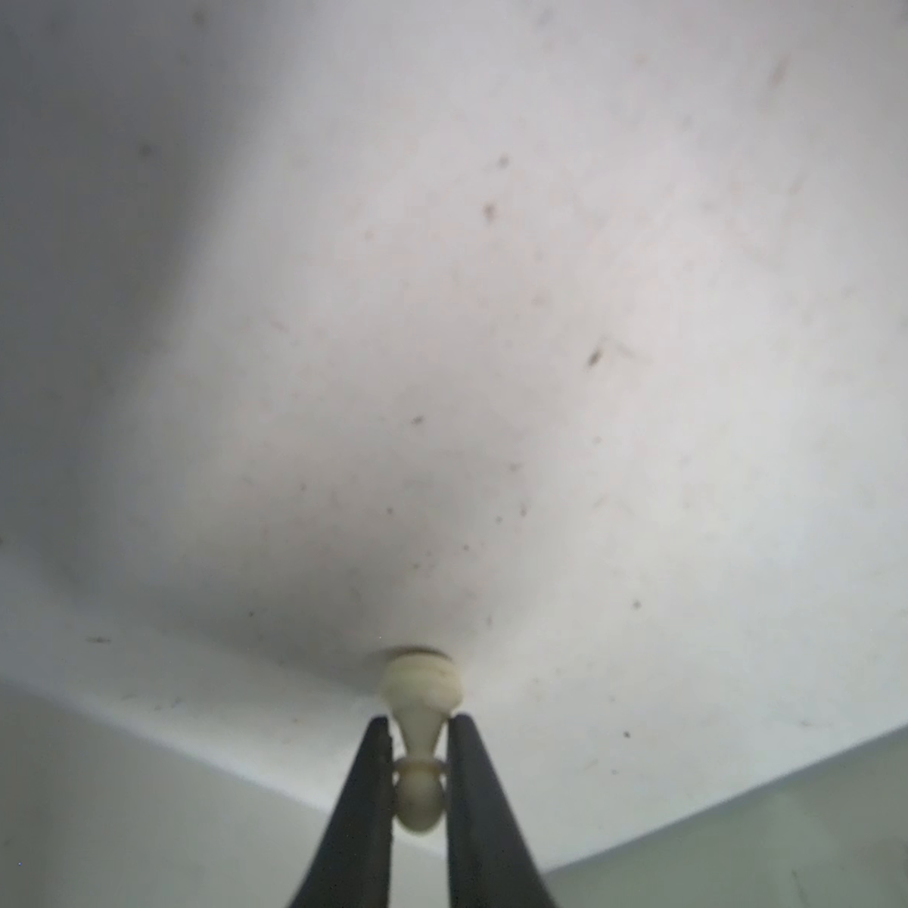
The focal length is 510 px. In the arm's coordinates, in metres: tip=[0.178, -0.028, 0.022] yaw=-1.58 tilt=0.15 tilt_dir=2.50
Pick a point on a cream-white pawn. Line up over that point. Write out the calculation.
Cream-white pawn: at (424, 682)
Where the gripper would land: (412, 750)
Error right in the picture ~ 0.002 m
Error up in the picture ~ 0.010 m
Picture right, in the arm's axes = (cos(yaw), sin(yaw)) = (cos(-1.58), sin(-1.58)) = (-0.009, -1.000)
Picture up, in the arm's axes = (-sin(yaw), cos(yaw)) = (1.000, -0.009)
Move = error right * picture right + error up * picture up = 0.002 * (-0.009, -1.000) + 0.010 * (1.000, -0.009) = (0.010, -0.002) m
Target = tip + move = (0.178, -0.028) + (0.010, -0.002) = (0.188, -0.030) m
Distance to move = sqrt(0.010**2 + (-0.002)**2) = 0.010 m
Lined up to begin with (within 0.02 m)? 0.010 < 0.02, so yes
